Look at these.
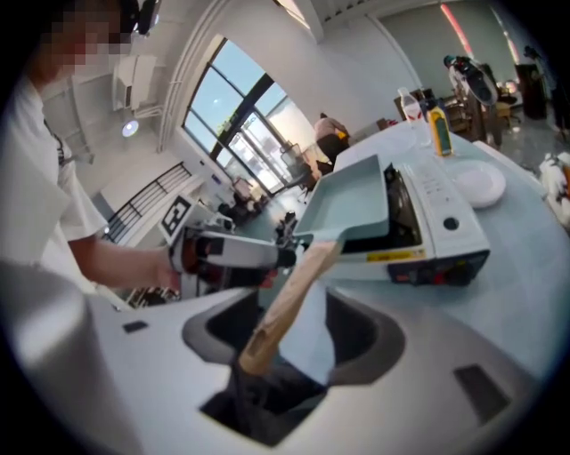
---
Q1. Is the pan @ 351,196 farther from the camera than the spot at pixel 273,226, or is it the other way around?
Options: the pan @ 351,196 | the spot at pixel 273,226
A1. the spot at pixel 273,226

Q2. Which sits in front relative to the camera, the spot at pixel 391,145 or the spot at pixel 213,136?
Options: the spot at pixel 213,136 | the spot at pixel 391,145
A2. the spot at pixel 391,145

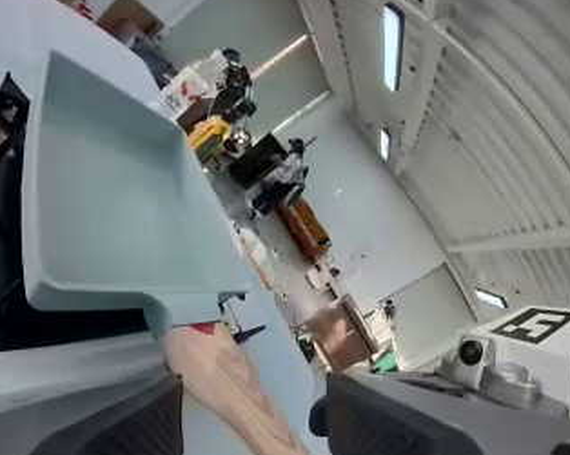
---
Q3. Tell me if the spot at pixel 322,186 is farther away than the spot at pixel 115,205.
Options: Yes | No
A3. Yes

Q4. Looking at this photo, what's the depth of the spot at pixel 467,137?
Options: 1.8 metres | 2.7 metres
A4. 2.7 metres

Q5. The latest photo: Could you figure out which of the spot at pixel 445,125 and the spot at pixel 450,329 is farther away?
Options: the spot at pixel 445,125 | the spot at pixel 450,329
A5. the spot at pixel 450,329

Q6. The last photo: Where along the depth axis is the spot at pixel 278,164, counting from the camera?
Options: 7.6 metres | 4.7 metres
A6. 4.7 metres

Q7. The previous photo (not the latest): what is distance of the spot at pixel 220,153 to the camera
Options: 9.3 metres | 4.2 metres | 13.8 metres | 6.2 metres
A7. 4.2 metres

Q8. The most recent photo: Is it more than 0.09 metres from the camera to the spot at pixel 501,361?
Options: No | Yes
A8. Yes

